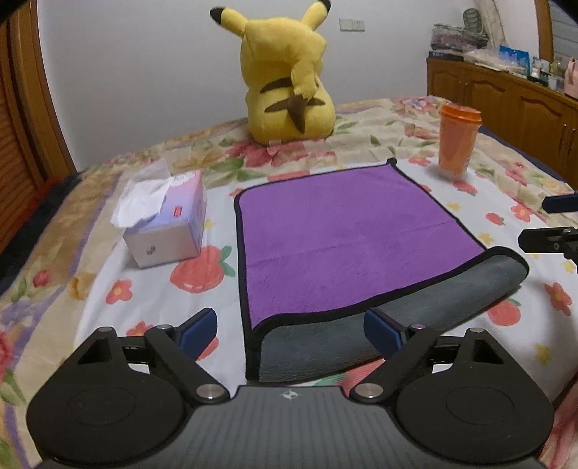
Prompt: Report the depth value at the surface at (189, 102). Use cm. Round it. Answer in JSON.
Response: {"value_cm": 133}

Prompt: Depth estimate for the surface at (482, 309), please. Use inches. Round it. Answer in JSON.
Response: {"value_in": 8}

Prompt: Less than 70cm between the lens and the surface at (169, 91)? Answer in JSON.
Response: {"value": false}

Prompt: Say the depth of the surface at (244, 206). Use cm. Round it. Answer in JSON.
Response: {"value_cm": 39}

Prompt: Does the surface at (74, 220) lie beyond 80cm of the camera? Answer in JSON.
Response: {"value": false}

